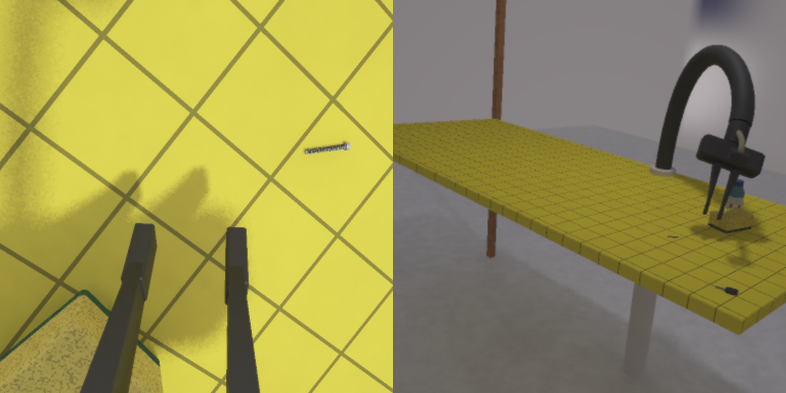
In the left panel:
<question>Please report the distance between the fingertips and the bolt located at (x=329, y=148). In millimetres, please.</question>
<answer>Around 104 millimetres to the bolt located at (x=329, y=148).</answer>
